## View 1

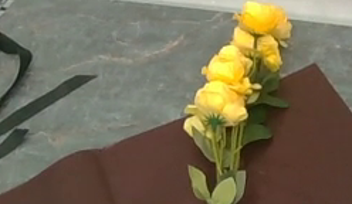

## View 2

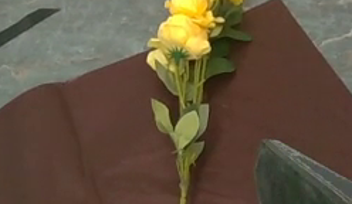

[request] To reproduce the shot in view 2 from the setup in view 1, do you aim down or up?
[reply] Down.
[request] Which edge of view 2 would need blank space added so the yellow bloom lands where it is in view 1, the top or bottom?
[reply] Top.
